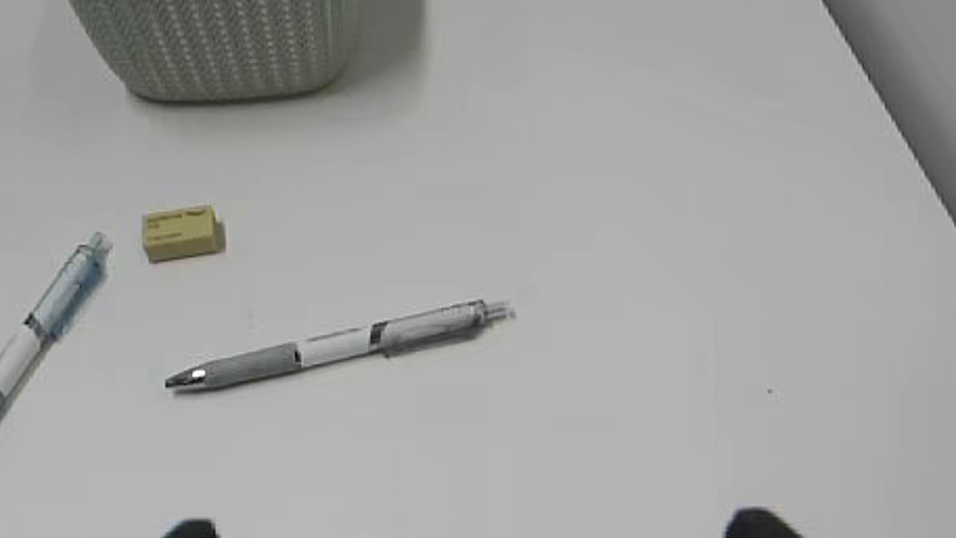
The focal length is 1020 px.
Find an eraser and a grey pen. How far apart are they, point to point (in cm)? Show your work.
Eraser: at (187, 231), depth ≈ 46.4 cm
Grey pen: at (452, 323), depth ≈ 43.2 cm
Offset in the image plane ≈ 12.8 cm
Depth offset = 46.4 - 43.2 = 3.2 cm
Distance = √(offset in the image plane² + depth offset²) = √(12.8² + 3.2²) = 13.2 cm
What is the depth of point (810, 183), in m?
0.49
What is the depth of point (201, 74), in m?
0.51
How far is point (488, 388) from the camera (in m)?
0.42
